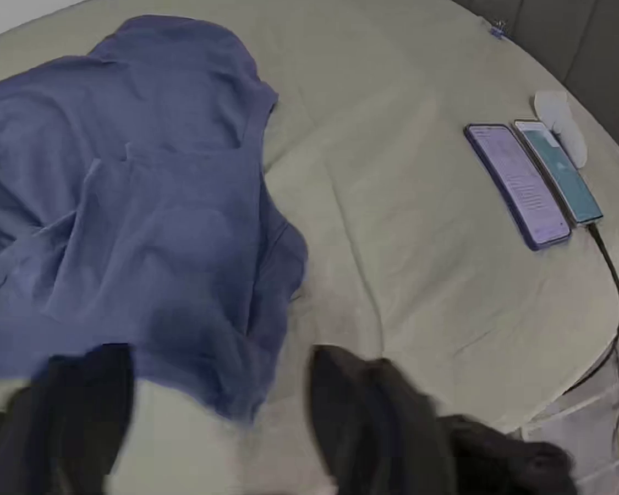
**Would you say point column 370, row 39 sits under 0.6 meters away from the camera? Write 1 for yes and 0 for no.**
1

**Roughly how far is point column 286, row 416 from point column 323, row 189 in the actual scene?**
0.177 meters

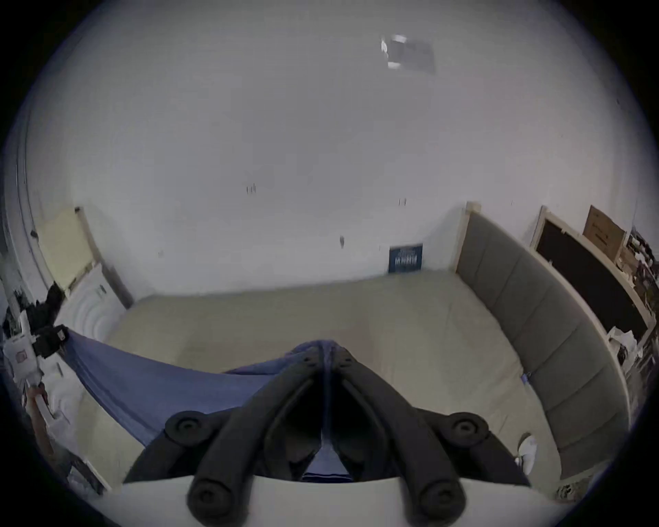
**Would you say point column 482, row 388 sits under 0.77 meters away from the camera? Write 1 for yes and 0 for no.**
1

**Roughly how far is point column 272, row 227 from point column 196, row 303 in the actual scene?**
0.606 meters

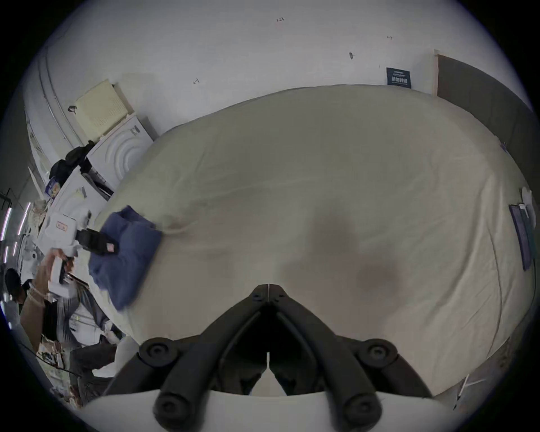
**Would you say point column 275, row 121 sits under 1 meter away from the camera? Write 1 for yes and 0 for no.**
1

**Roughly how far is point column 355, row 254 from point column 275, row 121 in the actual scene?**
0.434 meters

